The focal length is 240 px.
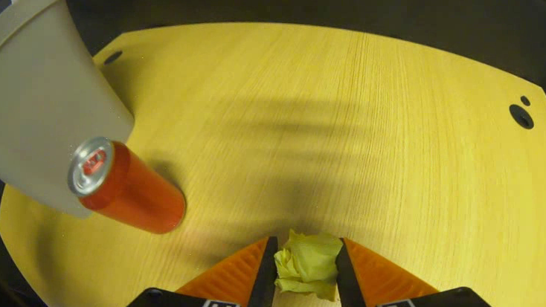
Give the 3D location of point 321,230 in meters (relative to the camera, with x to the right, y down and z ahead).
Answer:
(0.038, 0.070, 0.179)

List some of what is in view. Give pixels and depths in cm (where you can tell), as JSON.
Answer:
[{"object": "red pop can", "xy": [126, 187], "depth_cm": 12.7}, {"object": "garbage bin", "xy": [33, 105]}, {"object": "wooden desk", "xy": [353, 120], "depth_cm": 23.3}, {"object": "crumpled paper", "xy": [306, 265], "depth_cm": 12.2}]

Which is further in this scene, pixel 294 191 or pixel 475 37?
pixel 475 37

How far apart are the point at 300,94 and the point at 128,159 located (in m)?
0.197

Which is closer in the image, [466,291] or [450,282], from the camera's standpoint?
[466,291]

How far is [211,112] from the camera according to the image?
0.261 m

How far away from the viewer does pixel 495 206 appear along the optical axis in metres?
0.157

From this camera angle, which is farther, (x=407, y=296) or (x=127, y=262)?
(x=127, y=262)

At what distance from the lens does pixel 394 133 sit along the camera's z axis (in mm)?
219

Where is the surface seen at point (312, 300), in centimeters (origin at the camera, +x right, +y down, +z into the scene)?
(2.6, 12.7, 14.7)

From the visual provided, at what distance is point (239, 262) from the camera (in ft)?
0.390

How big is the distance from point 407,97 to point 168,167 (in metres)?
0.283

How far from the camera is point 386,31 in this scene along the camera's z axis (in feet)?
1.005

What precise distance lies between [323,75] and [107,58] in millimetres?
482

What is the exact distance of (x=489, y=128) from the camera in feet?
0.671

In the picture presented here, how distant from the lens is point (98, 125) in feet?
0.674

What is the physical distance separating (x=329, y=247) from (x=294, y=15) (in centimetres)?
38.3

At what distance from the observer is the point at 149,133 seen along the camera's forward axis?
258 millimetres
